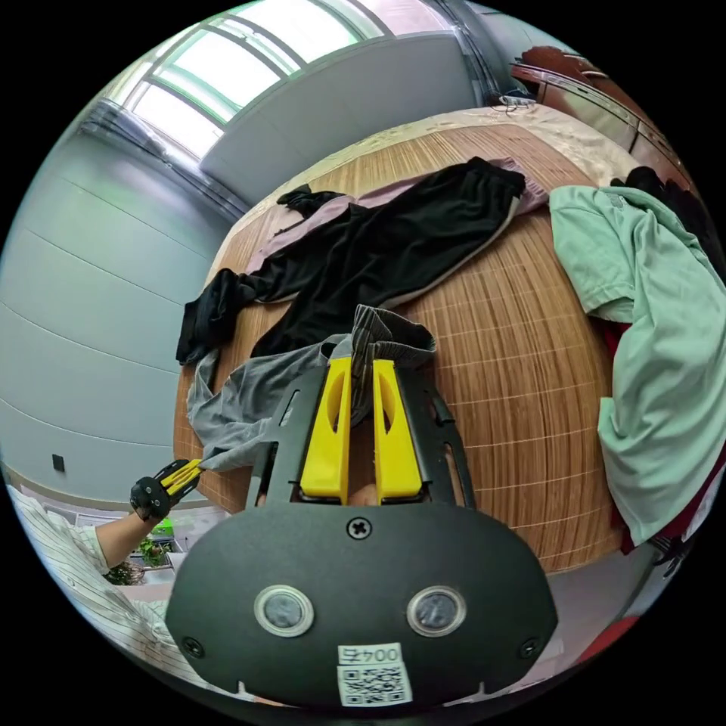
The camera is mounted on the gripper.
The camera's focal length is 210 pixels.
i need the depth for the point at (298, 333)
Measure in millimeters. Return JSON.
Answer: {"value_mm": 542}
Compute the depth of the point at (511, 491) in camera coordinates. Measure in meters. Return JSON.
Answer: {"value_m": 0.25}
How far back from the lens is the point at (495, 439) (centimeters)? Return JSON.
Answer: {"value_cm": 29}
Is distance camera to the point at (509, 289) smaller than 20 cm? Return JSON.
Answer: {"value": false}
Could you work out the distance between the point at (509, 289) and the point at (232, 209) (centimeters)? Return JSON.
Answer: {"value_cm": 278}
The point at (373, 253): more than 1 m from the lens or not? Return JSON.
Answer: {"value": false}
